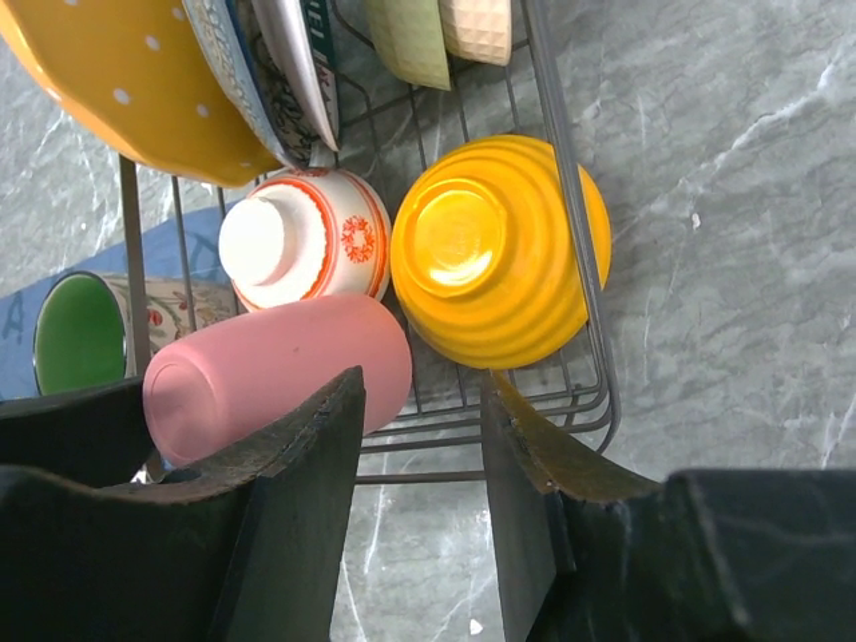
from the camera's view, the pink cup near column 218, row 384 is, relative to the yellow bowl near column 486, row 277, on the left.
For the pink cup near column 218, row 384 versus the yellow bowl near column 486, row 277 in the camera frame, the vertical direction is down.
